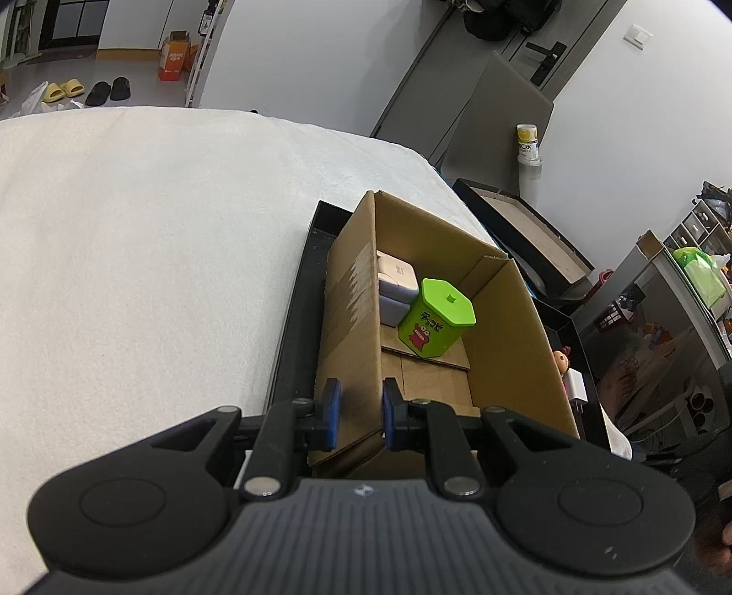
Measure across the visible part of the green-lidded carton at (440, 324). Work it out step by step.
Real size ≈ 4.8 cm
Endpoints: (413, 302), (457, 339)
Size in the image = √((457 − 413)² + (339 − 302)²) = 57 px
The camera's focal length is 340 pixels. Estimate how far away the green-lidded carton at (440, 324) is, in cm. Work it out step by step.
Depth = focal length × real size / size in the image = 340 × 4.8 / 57 = 28.6 cm
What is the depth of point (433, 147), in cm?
131.2
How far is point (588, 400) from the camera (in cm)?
37.9
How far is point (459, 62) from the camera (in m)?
1.155
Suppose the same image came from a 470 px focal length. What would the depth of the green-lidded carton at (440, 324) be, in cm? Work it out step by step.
Depth = focal length × real size / size in the image = 470 × 4.8 / 57 = 39.6 cm
